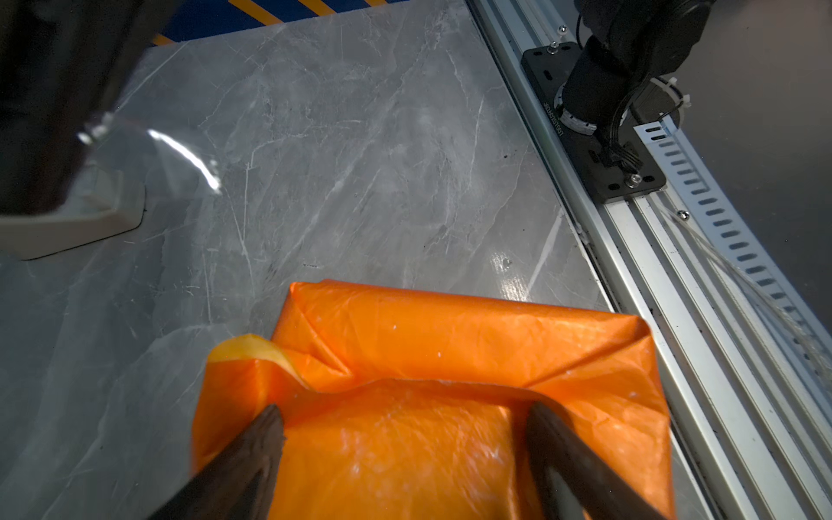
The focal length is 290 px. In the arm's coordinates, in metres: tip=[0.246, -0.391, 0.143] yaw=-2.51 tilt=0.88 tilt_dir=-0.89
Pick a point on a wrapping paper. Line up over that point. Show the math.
Wrapping paper: at (463, 363)
Spot straight below the gripper: (407, 419)
Offset right in the image ≈ 0.020 m
Offset up in the image ≈ 0.016 m
Image right, in the arm's axes = (cos(yaw), sin(yaw)) = (cos(-2.51), sin(-2.51)) = (-0.807, -0.590)
Image up, in the arm's axes = (-sin(yaw), cos(yaw)) = (0.590, -0.807)
Move = offset right × image right + offset up × image up = 0.020 × (-0.807, -0.590) + 0.016 × (0.590, -0.807) = (-0.007, -0.025) m
Target = tip + move = (0.246, -0.391) + (-0.007, -0.025) = (0.239, -0.416) m
Length of the move = √((-0.007)² + (-0.025)²) = 0.026 m
Lined up before the move (within 0.02 m)? 0.026 ≥ 0.02, so no
